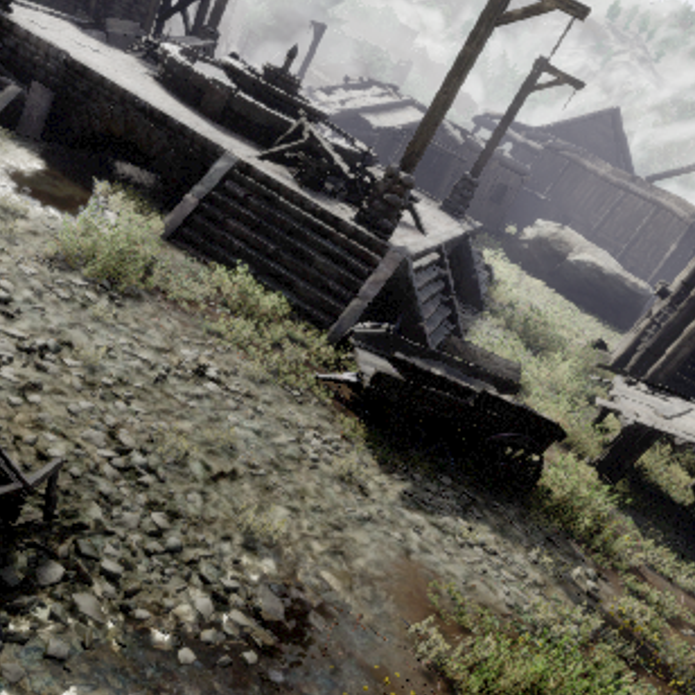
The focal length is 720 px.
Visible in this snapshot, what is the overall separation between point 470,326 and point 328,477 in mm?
11305

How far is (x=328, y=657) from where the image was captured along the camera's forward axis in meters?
5.80

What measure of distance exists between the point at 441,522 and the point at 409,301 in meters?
5.60

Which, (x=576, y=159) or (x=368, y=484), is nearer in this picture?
(x=368, y=484)

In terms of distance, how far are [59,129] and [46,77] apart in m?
1.02

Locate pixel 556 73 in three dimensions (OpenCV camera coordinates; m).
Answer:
(5.67, -7.56, 22.55)

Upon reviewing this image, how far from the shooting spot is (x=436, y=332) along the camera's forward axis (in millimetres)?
15861

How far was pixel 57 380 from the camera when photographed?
7.29m

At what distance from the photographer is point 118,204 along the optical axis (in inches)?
509

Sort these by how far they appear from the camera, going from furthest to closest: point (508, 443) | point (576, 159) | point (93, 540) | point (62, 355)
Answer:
point (576, 159) > point (508, 443) > point (62, 355) > point (93, 540)

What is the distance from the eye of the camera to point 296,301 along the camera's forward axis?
42.6 ft

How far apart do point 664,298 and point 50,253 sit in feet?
57.9

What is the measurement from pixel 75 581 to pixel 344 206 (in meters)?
11.4

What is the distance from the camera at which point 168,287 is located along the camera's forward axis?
432 inches

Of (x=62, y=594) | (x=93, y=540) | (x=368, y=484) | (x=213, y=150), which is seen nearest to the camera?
(x=62, y=594)

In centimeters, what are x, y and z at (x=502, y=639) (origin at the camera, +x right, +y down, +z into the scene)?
(155, 300, 735)

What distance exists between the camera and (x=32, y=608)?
182 inches

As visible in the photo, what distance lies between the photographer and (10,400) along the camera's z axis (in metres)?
6.51

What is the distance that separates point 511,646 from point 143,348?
17.9ft

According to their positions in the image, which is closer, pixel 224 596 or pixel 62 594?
pixel 62 594

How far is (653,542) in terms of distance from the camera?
39.8ft

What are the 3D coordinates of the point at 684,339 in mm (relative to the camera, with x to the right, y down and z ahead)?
(7305, -38, 17334)

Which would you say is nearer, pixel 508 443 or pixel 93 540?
pixel 93 540
